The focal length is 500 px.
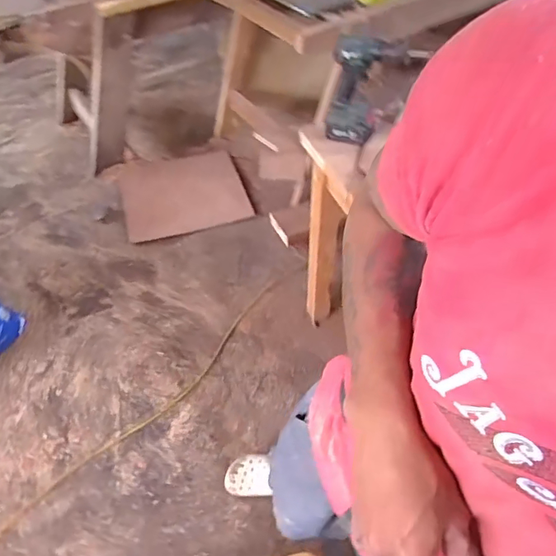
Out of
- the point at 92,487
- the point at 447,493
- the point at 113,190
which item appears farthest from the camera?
the point at 113,190

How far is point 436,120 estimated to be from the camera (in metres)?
0.25

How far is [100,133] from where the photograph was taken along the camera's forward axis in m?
2.27

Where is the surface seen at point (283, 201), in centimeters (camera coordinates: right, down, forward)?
(1.7, -32.0, 208.6)

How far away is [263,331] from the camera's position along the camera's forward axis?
5.594ft

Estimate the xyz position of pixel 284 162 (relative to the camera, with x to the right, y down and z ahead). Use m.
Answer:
(0.019, -0.455, 1.955)

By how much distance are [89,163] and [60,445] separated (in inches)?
49.31

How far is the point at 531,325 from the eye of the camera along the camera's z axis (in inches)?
9.33

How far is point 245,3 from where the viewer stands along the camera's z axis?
1.95 metres

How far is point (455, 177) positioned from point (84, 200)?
2129 mm

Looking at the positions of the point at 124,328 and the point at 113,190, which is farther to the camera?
the point at 113,190

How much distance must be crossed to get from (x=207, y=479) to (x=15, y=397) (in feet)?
2.27

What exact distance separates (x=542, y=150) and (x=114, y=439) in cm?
150.0

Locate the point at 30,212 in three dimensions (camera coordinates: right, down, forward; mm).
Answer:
(-1063, -281, 2041)

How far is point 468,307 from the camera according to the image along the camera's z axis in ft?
0.87

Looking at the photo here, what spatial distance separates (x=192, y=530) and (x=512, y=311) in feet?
4.33

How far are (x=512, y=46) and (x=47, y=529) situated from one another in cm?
153.0

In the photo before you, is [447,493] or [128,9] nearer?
[447,493]

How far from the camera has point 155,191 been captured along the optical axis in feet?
7.47

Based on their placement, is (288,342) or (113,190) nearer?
(288,342)

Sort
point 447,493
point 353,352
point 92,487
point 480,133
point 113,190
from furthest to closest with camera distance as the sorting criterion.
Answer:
1. point 113,190
2. point 92,487
3. point 353,352
4. point 447,493
5. point 480,133

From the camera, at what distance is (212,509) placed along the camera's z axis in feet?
4.44

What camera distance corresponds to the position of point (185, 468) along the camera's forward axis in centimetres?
143.9
